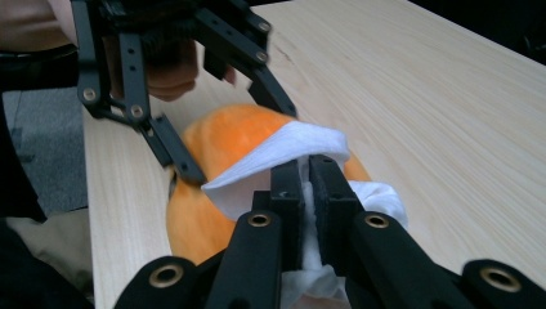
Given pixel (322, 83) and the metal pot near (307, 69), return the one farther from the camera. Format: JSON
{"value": null}
What's the as-the-crow-flies distance from pixel (316, 251) to pixel (331, 283) in centimetres? Roughly is fine. Format: JSON
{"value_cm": 1}
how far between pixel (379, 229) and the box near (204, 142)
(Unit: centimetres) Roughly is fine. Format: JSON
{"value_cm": null}
